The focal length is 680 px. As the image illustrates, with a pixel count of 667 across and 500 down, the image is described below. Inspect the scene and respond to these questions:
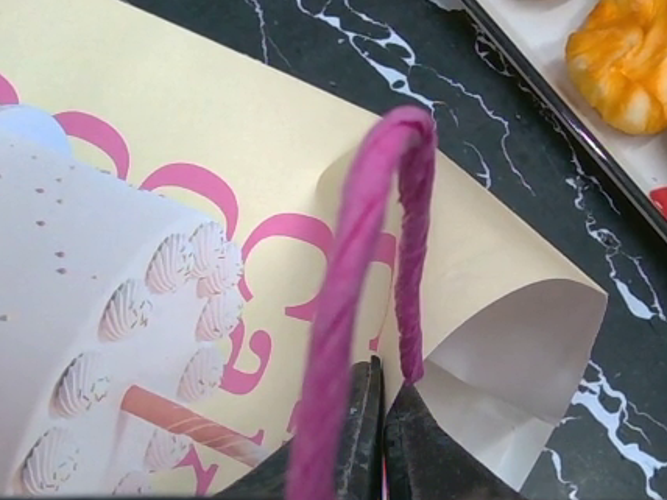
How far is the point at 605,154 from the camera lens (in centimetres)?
33.7

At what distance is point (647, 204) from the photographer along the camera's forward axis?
0.332 meters

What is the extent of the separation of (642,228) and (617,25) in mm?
106

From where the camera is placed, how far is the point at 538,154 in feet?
1.159

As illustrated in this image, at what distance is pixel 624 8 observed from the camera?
0.353m

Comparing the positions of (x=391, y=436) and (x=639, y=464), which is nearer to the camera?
(x=391, y=436)

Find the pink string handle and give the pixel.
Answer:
(362, 234)

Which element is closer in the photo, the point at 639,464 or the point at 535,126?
the point at 639,464

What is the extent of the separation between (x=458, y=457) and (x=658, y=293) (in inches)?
11.45

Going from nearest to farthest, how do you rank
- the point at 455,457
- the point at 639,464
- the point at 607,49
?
the point at 455,457
the point at 639,464
the point at 607,49

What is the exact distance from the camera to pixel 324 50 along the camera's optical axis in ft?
1.168

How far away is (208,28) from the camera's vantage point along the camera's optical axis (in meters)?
0.352

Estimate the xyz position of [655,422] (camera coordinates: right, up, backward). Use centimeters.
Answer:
(16.1, -8.6, -31.8)

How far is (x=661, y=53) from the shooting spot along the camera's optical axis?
34.4 centimetres

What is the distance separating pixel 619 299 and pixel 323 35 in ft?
0.673

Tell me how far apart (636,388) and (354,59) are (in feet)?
0.725

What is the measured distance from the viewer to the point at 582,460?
1.014 feet

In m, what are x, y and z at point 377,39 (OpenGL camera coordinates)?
(0.024, 0.110, -0.362)
